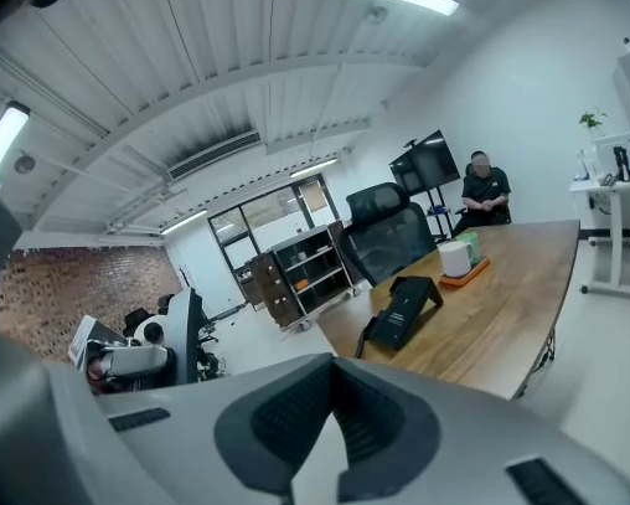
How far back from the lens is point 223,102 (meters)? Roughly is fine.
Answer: Around 1.77 meters
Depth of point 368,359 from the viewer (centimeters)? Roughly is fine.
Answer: Around 37 centimeters
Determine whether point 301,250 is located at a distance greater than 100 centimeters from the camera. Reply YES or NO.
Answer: YES
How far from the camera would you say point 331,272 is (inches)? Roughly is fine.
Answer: Around 93 inches
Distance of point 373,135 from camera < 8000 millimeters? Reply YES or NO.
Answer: YES
